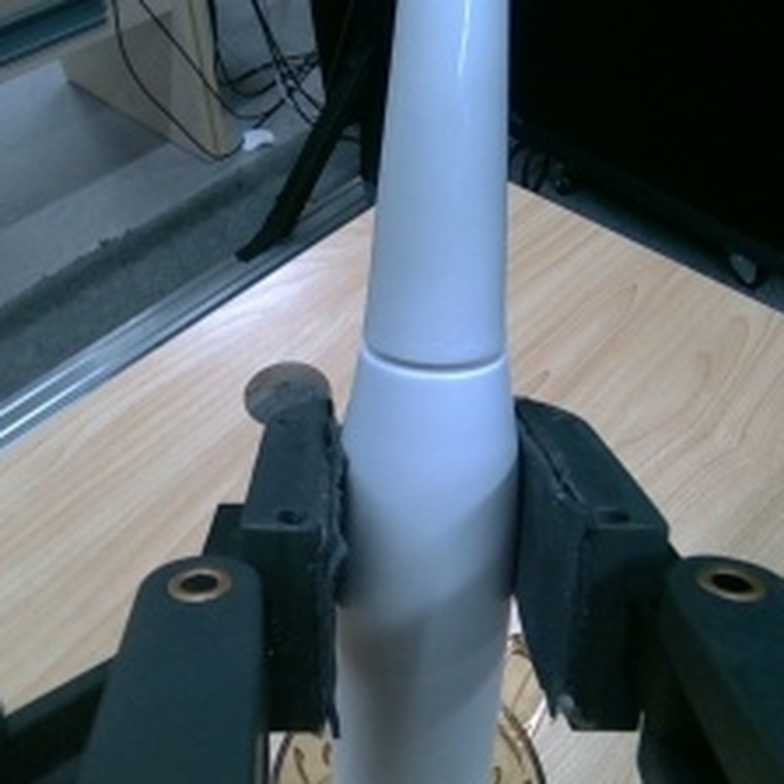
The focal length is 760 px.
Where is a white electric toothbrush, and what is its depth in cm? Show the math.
Position in the image: (428, 425)
Edges: (348, 417), (512, 422)
Size in the image = √((512 − 348)² + (422 − 417)²) = 164 px
True size ≈ 2.0 cm
Distance = focal length × true size / size in the image = 760 × 2.0 / 164 = 9.3 cm
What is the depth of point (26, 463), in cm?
40.8
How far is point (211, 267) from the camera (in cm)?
141.7
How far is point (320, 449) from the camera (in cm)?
9.3
